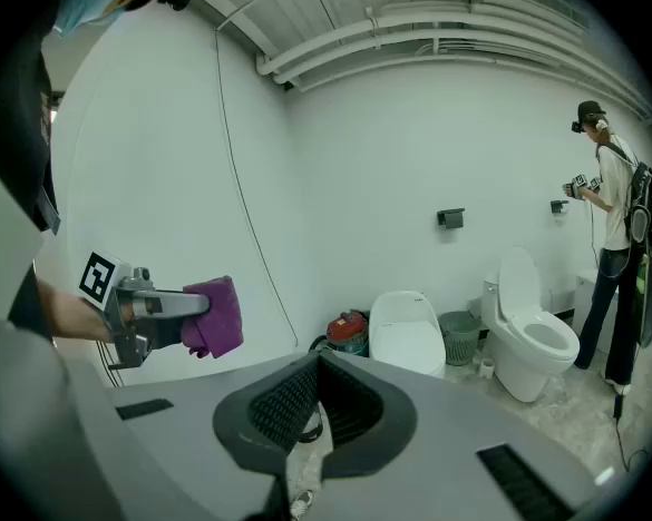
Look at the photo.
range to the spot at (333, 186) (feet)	4
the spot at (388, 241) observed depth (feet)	4
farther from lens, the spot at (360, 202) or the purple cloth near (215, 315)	spot at (360, 202)
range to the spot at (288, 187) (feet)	4
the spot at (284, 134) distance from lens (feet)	4
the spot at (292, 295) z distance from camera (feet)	4
